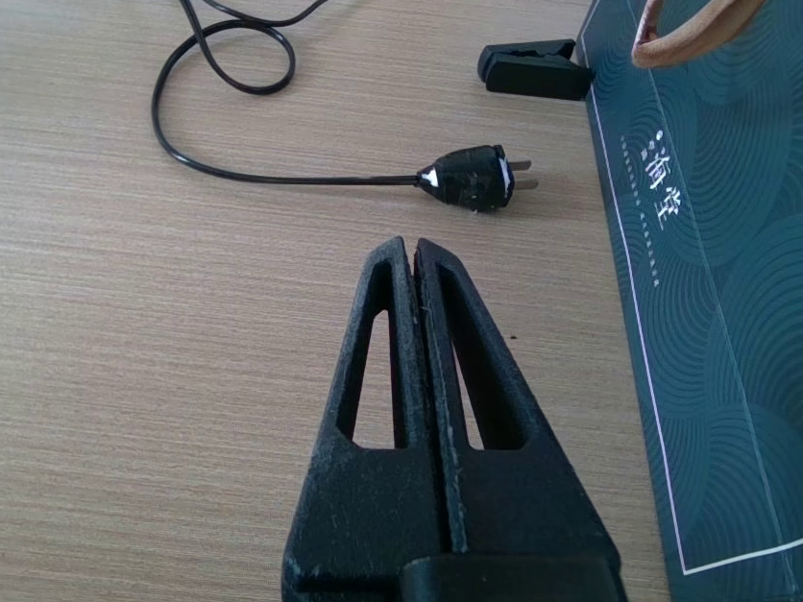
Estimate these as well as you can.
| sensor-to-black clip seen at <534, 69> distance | 27 centimetres |
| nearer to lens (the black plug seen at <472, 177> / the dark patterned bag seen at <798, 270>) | the dark patterned bag |
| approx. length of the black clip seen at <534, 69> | 5 centimetres |
